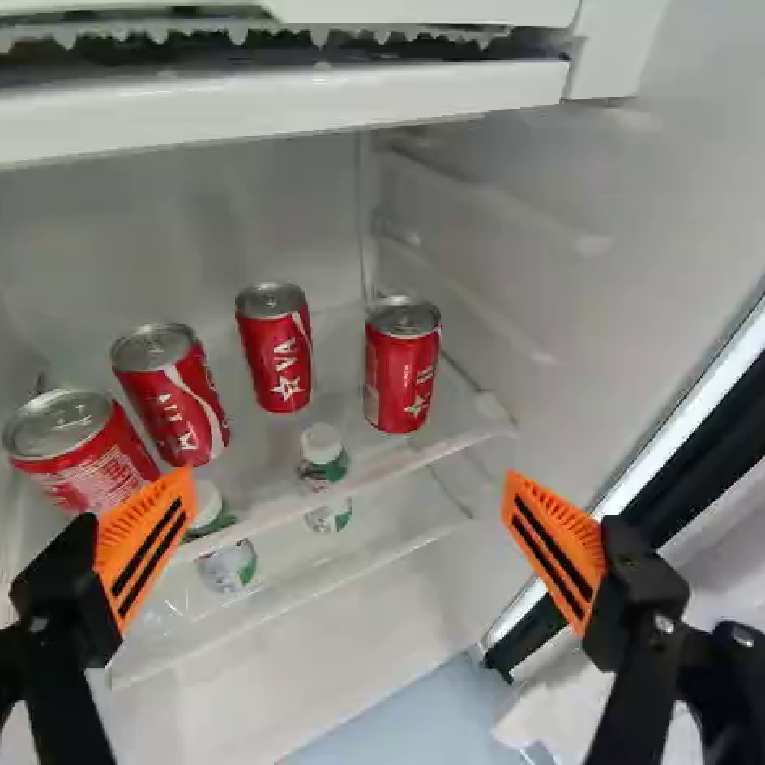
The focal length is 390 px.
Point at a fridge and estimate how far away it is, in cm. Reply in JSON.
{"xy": [603, 172], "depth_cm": 20.9}
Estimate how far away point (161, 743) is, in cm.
45.1
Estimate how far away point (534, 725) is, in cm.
42.1
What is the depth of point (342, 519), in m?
0.429
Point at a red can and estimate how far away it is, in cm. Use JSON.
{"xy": [271, 311], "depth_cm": 29.0}
